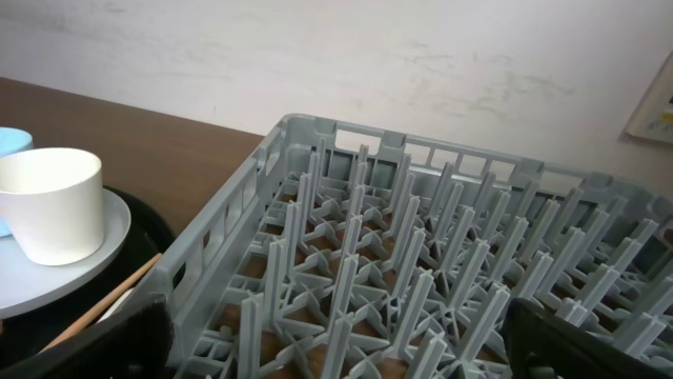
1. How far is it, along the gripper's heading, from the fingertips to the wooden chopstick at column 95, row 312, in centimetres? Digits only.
12.6
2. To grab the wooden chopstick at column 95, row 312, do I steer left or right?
left
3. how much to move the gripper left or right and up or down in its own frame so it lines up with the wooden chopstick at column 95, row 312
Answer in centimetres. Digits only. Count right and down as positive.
[-18.6, 12.5]
